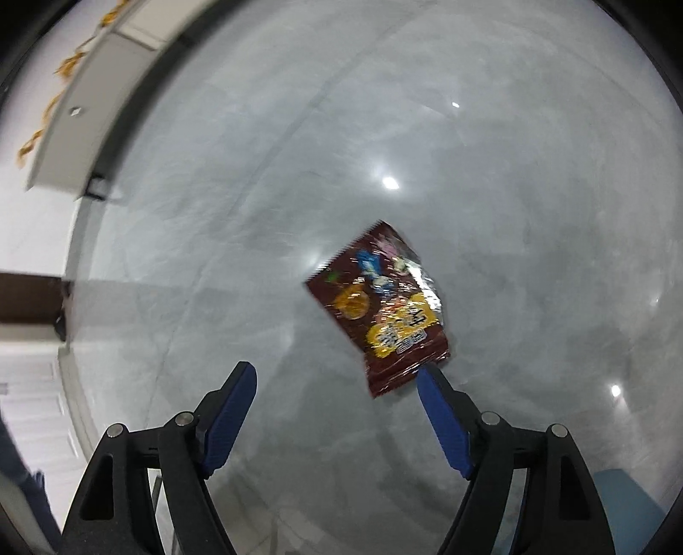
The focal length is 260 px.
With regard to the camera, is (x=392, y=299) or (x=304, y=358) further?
(x=304, y=358)

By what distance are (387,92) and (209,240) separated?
0.304 m

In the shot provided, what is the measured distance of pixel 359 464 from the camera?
23.1 centimetres

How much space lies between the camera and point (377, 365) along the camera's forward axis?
0.220 metres

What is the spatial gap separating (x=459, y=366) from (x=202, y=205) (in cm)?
40.0

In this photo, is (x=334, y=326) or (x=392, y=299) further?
(x=334, y=326)

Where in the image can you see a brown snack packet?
(381, 309)

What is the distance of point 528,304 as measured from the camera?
0.175 meters

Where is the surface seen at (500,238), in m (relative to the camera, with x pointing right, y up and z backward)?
(0.137, 0.050, -0.187)

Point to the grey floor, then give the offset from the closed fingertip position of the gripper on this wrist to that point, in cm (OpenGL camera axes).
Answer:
(469, 149), offset (12.3, 17.6, -6.7)

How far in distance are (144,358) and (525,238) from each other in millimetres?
636

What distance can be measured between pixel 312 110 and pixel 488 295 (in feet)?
0.967

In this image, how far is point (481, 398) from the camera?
188 mm

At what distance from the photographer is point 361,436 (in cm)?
23.1

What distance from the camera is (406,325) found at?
21.3 cm

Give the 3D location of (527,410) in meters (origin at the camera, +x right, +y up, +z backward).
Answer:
(0.164, -0.098, -0.168)

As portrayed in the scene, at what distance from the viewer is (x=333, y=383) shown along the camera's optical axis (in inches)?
9.68

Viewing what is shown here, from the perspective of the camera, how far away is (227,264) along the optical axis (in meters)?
0.314

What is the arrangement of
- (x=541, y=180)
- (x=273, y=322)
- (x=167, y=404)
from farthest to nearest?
(x=167, y=404)
(x=273, y=322)
(x=541, y=180)
